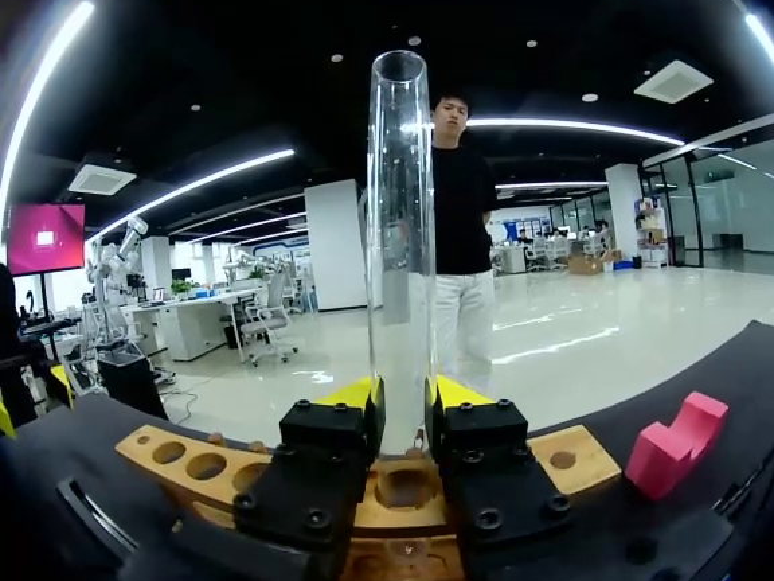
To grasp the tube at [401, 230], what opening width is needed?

2.1 cm.

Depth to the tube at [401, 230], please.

8.7 cm.

